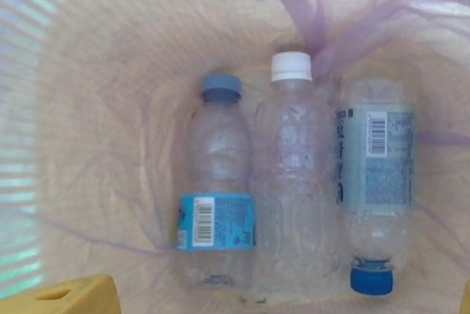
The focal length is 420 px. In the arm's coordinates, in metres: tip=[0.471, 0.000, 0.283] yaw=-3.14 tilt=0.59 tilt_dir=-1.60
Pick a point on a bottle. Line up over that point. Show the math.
Bottle: pixel (216, 214)
Where the gripper would land: (285, 225)
Error right in the picture: about -0.047 m
Error up in the picture: about 0.008 m
Picture right, in the arm's axes = (cos(yaw), sin(yaw)) = (cos(-3.14), sin(-3.14)) = (-1.000, -0.002)
Picture up, in the arm's axes = (-sin(yaw), cos(yaw)) = (0.002, -1.000)
Move = error right * picture right + error up * picture up = -0.047 * (-1.000, -0.002) + 0.008 * (0.002, -1.000) = (0.047, -0.008) m
New position = tip + move = (0.471, 0.000) + (0.047, -0.008) = (0.518, -0.008) m
Length of the move = sqrt(0.047^2 + (-0.008)^2) = 0.048 m
Lined up before the move (within 0.02 m)? 0.048 >= 0.02, so no
